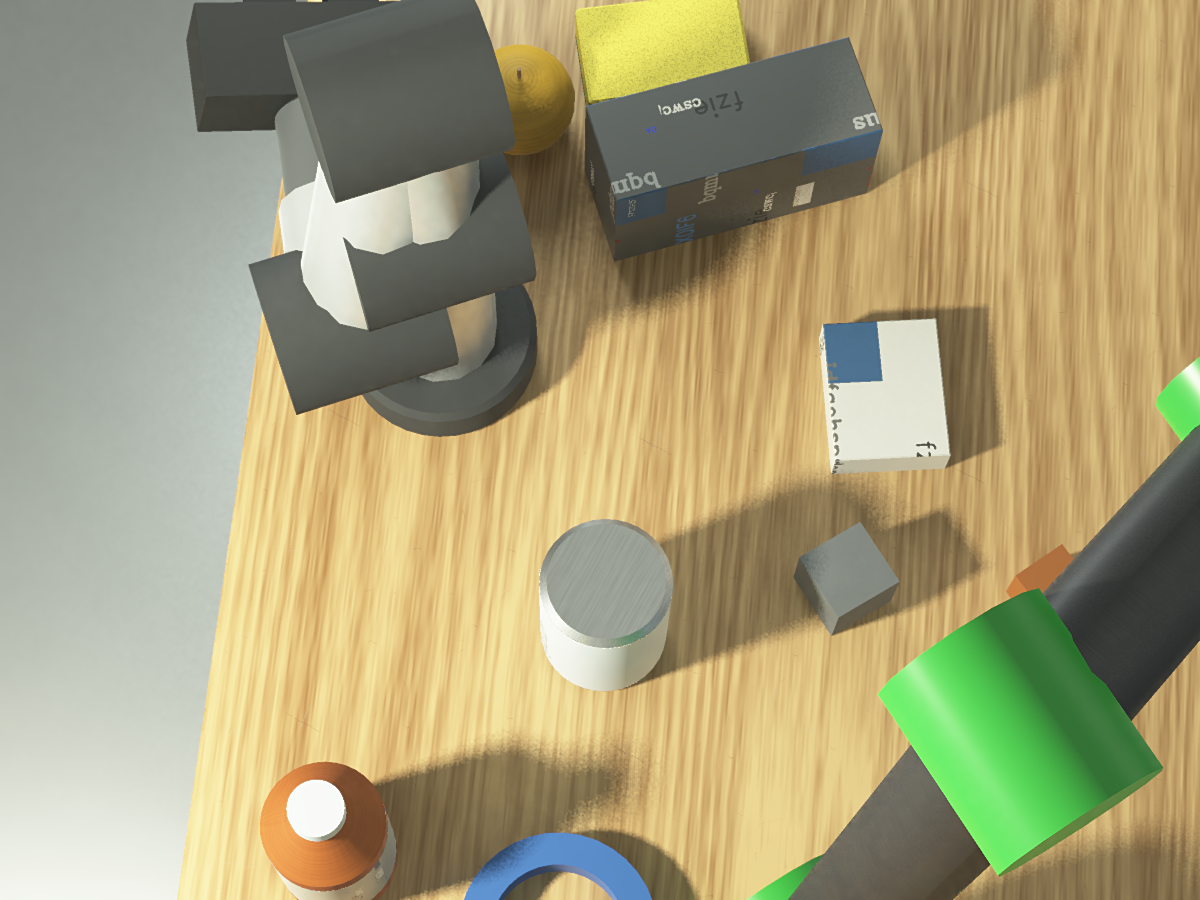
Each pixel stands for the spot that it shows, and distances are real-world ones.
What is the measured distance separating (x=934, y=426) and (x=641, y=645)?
0.24 metres

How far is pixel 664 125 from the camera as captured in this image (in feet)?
5.00

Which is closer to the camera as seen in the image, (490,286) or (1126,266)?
(490,286)

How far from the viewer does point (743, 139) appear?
4.997ft

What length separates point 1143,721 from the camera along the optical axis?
4.940 feet

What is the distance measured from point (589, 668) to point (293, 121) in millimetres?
353

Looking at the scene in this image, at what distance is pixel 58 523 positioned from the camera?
231.6 cm

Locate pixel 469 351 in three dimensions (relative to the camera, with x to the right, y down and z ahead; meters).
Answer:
(-0.076, -0.058, 1.502)

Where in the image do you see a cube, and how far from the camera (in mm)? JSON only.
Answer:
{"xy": [845, 578], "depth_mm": 1488}

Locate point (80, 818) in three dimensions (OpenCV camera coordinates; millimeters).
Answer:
(-451, 320, 2230)

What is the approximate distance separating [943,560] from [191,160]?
3.698 ft

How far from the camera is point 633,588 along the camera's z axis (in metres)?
1.41

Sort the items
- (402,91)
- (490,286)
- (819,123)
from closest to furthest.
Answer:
(402,91), (490,286), (819,123)

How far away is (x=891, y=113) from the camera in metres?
1.63

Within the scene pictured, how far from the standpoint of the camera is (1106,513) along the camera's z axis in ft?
5.08

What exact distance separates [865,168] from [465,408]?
28.8 centimetres

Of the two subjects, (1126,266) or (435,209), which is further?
(1126,266)

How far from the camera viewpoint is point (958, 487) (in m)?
1.55
